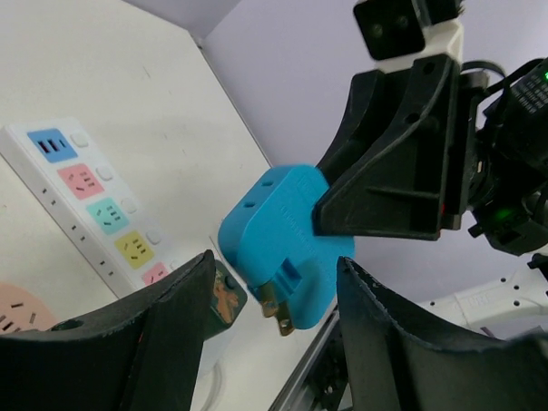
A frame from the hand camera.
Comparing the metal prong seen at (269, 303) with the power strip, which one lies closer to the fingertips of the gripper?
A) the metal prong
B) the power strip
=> A
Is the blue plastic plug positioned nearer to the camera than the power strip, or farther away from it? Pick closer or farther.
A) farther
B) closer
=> B
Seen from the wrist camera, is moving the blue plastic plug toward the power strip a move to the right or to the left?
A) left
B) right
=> A
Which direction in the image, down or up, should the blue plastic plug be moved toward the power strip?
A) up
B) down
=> A
